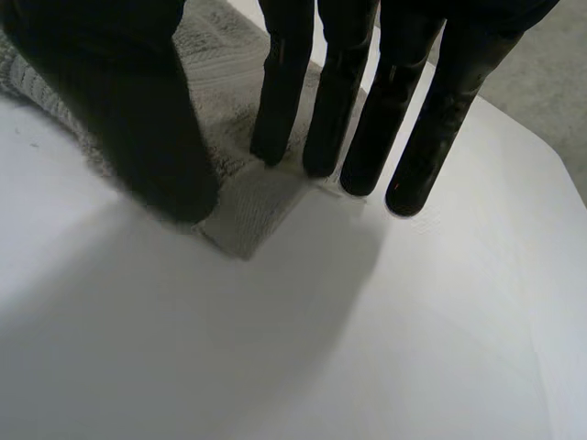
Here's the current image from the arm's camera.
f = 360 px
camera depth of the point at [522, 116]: 22.9 inches.
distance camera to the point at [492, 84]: 22.7 inches.
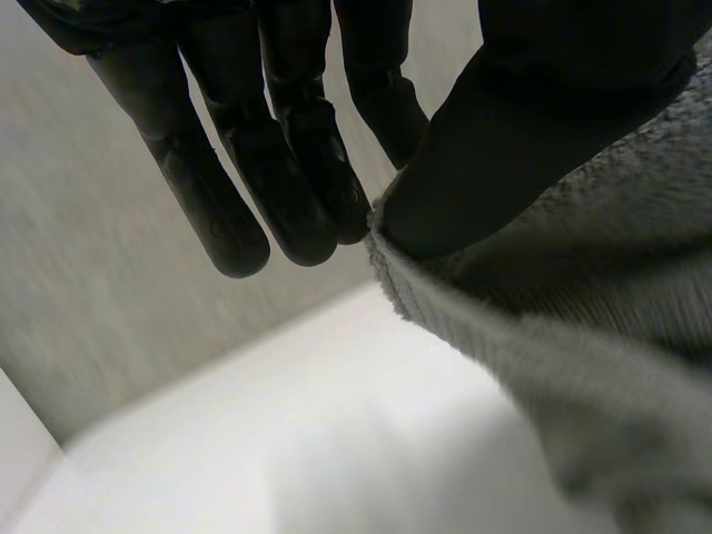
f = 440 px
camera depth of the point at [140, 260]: 23.0 inches.
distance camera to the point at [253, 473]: 15.0 inches.
